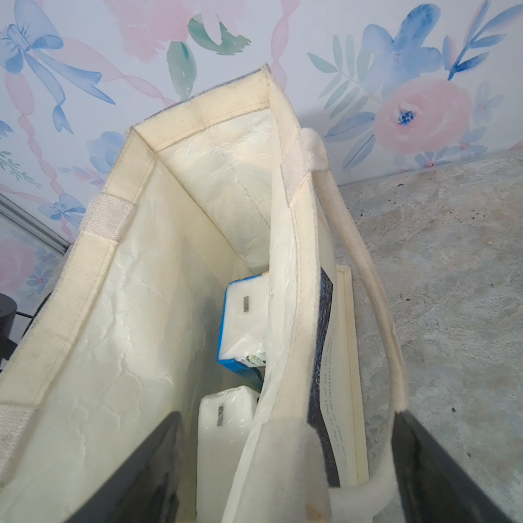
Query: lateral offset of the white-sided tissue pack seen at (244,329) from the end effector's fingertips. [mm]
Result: Left 55 mm.
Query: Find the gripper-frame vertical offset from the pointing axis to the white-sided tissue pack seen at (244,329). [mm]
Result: Down 110 mm.
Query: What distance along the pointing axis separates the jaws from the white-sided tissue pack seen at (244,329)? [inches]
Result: Around 7.3 in.
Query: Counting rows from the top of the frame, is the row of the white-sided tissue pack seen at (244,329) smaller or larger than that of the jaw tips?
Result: Smaller.
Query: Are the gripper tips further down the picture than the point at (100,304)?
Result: Yes.
